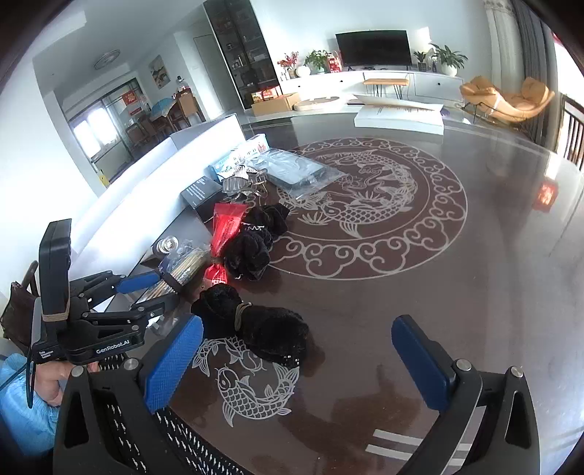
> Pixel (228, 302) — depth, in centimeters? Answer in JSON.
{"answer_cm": 18.6}
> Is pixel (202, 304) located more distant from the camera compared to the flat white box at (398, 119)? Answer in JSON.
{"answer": false}
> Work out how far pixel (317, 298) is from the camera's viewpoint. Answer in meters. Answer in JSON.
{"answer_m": 0.210}
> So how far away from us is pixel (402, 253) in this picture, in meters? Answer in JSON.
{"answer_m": 0.215}
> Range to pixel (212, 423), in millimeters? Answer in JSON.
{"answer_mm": 148}
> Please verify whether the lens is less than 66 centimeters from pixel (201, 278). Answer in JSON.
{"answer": true}
